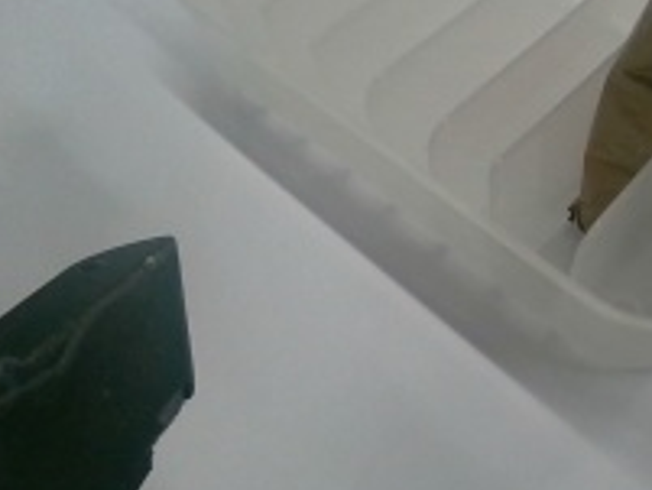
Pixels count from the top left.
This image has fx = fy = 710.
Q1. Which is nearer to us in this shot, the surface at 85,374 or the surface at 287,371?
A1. The surface at 85,374

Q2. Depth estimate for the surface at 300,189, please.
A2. Around 269mm

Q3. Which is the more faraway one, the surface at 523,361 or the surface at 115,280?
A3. The surface at 523,361

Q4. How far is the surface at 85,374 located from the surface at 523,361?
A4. Around 168mm

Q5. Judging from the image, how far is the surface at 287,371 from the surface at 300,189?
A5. Around 71mm

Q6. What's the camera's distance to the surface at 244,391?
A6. Around 234mm

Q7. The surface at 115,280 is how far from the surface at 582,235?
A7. Around 183mm

